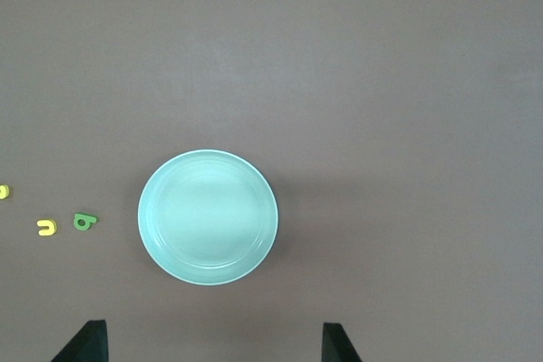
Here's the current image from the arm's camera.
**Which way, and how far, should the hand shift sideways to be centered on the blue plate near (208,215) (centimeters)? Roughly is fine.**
left: 4 cm

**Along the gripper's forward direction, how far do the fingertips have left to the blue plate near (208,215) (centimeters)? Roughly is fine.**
38 cm

